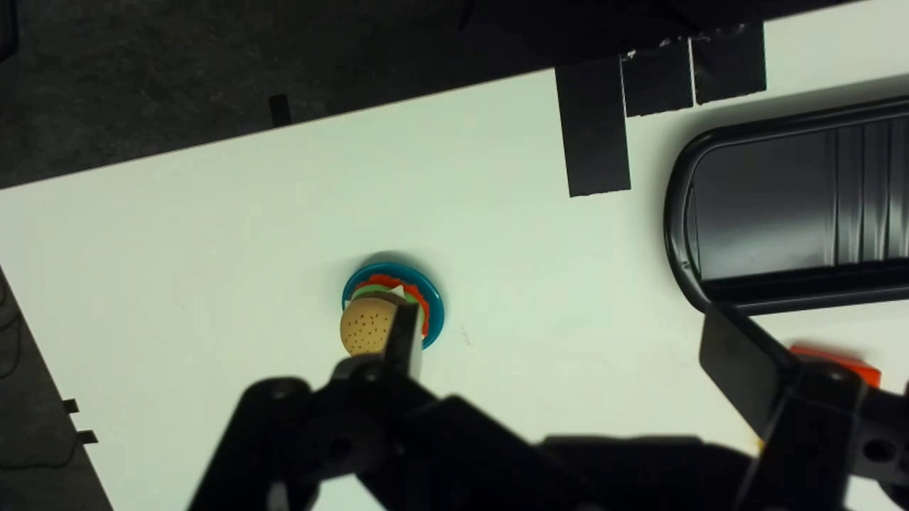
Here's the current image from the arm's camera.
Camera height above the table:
44.6 cm
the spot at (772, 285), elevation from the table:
1.7 cm
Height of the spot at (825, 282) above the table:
1.8 cm
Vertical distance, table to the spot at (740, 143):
2.6 cm
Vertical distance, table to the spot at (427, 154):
0.0 cm
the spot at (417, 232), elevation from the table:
0.0 cm
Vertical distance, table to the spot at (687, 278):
2.6 cm
